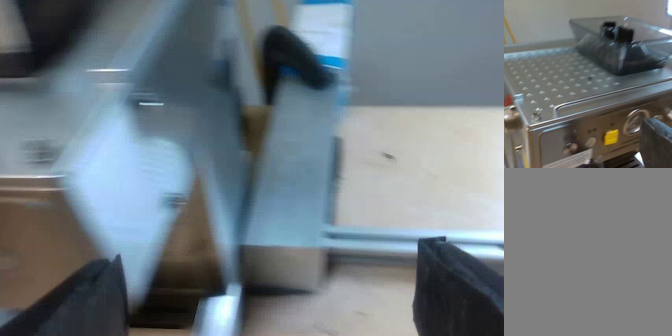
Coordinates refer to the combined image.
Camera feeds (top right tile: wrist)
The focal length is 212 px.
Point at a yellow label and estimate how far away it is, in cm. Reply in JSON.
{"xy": [611, 137], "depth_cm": 28.1}
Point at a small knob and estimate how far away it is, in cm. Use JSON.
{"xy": [571, 148], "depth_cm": 26.0}
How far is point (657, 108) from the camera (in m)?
0.304
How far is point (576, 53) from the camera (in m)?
0.410
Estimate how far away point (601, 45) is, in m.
0.343
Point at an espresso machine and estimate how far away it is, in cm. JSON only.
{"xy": [555, 87], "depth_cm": 29.3}
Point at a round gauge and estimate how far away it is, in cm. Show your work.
Location: (633, 122)
Edge pixels: (625, 134), (643, 109)
Apparent size = sqrt((643 - 625)**2 + (134 - 109)**2) = 31 px
True size ~ 4.3 cm
Depth = focal length * true size / apparent size = 212 * 4.3 / 31 = 29.4 cm
